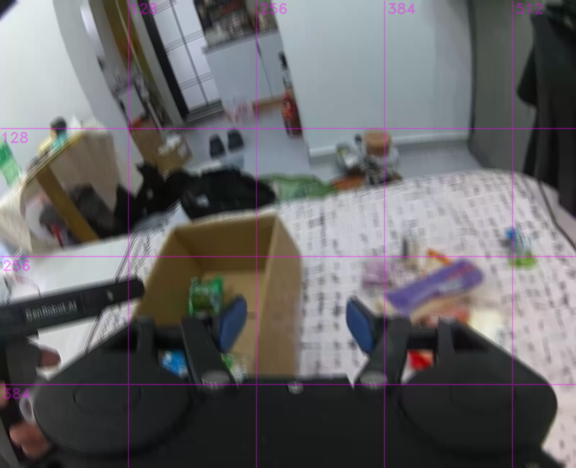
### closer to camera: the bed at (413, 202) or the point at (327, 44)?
The bed at (413, 202).

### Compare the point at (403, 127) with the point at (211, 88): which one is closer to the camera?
The point at (403, 127).

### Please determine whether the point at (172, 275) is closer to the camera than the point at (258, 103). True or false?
True.

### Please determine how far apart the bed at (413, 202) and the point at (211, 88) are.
3.00 m.

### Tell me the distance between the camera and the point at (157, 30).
2.03 m.

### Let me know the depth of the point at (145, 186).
1.29 m.

